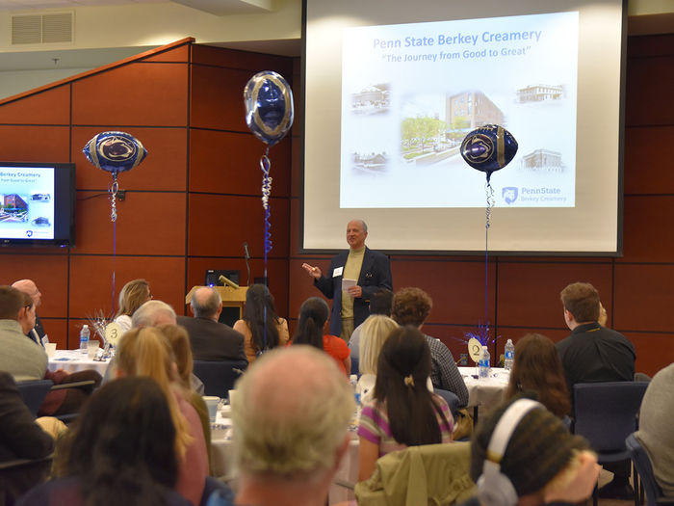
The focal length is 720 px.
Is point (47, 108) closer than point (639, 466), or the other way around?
point (639, 466)

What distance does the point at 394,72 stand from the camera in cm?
702

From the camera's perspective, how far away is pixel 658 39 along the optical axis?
23.0 feet

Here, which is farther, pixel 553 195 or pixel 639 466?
pixel 553 195

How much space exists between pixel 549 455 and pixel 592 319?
280 centimetres

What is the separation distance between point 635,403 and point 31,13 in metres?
7.76

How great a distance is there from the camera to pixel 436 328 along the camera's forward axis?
7484 millimetres

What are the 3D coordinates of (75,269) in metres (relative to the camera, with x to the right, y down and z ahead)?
(-2.78, 0.17, 7.61)

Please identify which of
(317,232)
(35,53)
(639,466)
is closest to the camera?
(639,466)

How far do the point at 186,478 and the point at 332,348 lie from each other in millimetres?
2056

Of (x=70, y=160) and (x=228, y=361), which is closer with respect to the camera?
(x=228, y=361)

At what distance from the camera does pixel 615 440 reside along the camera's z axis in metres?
3.85

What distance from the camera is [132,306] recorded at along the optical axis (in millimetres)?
5078

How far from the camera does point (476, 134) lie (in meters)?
5.99

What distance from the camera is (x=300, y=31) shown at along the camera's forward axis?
7.37 meters

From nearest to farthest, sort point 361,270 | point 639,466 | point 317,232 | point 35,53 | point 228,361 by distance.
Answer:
1. point 639,466
2. point 228,361
3. point 361,270
4. point 317,232
5. point 35,53

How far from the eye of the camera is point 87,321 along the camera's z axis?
7.62 metres

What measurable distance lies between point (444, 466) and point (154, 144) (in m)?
6.04

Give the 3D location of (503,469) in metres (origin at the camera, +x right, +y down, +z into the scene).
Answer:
(0.31, 0.41, 1.34)

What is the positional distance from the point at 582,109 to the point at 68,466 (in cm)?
606

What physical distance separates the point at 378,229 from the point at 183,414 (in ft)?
16.5

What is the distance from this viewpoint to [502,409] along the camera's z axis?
1553 mm

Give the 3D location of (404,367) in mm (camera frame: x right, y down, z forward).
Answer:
(245, 413, 2582)
